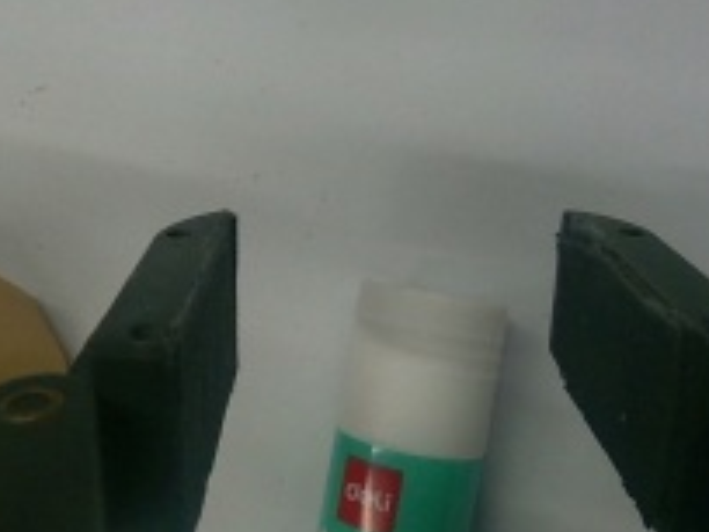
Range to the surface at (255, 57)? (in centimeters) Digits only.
15.6
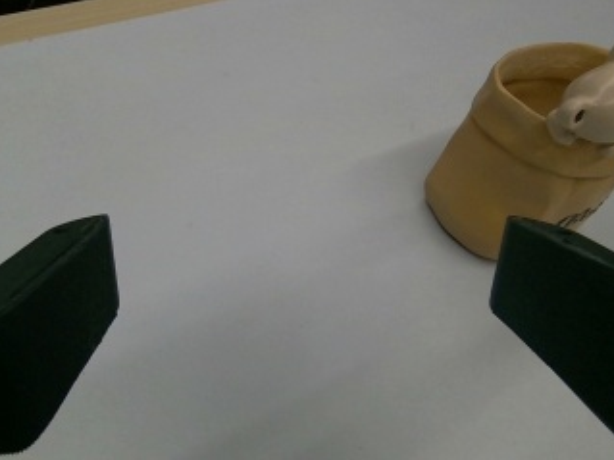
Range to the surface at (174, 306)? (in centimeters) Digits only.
18.6
